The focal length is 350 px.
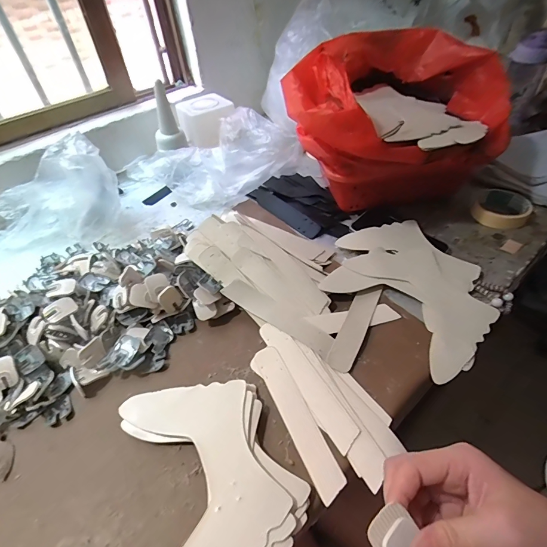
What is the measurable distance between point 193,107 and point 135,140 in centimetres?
16.1

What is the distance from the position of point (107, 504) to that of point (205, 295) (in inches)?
10.21

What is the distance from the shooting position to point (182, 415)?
40.2cm

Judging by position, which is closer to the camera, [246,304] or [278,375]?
[278,375]

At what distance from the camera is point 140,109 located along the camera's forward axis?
82.2 cm

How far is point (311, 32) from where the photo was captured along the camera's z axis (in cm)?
66.8

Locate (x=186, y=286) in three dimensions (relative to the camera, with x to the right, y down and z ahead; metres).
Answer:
(-0.125, 0.019, 0.503)

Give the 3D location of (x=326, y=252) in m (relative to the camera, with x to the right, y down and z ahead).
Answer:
(0.091, -0.036, 0.596)

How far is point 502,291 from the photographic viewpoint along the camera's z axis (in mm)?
521

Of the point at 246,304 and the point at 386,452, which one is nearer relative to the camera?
the point at 386,452

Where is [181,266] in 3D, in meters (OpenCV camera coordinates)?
(-0.142, -0.011, 0.536)

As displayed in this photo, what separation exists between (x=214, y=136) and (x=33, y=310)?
55.7 centimetres

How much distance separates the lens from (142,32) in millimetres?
892

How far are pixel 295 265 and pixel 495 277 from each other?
0.31m

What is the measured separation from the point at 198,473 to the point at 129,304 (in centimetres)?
23.2

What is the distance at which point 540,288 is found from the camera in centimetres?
118.8

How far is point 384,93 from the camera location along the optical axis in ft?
2.18

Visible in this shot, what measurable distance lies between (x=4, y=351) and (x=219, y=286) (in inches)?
11.61

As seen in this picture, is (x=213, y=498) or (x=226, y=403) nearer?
(x=213, y=498)

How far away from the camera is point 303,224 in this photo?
65.5cm

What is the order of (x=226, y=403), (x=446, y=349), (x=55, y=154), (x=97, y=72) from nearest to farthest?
1. (x=226, y=403)
2. (x=446, y=349)
3. (x=55, y=154)
4. (x=97, y=72)

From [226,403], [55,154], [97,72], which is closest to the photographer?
[226,403]

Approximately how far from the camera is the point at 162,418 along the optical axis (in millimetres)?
403
